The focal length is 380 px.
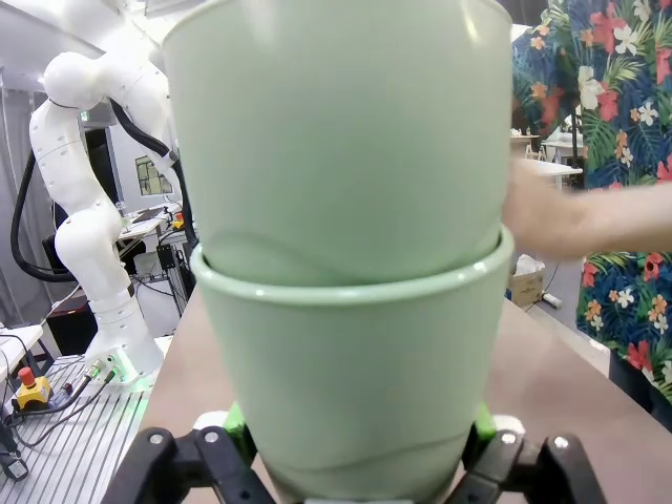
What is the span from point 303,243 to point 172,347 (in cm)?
65.7

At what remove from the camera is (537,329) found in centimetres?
51.9

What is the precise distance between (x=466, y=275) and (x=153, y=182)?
12.418 ft

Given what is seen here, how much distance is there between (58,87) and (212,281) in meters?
0.759

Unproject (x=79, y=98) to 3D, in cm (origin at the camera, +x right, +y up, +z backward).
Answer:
(-50.8, 33.0, -56.6)

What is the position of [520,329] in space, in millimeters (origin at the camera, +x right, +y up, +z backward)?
(283, -98, -528)

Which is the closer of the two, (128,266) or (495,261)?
(495,261)

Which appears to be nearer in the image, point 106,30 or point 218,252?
point 218,252

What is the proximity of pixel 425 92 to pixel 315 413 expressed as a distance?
6.5 cm

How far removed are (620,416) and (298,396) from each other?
0.435m

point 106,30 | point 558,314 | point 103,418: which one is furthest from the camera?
point 106,30

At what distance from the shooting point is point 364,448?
0.079 meters

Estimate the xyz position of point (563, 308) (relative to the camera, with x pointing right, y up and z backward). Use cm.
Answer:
(145.7, -27.5, -211.3)

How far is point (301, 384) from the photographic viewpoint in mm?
72

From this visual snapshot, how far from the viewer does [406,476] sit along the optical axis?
8.6cm

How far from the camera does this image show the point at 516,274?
2201 millimetres

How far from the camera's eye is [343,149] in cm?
5.5

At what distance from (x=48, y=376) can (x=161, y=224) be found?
6.393 feet

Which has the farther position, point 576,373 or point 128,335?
point 128,335

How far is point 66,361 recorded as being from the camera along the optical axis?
2.850ft

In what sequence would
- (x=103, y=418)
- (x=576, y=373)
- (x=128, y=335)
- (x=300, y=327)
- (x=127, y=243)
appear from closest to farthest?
(x=300, y=327) < (x=576, y=373) < (x=103, y=418) < (x=128, y=335) < (x=127, y=243)

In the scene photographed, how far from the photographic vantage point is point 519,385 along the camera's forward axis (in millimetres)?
415

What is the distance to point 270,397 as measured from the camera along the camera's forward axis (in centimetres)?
7.8
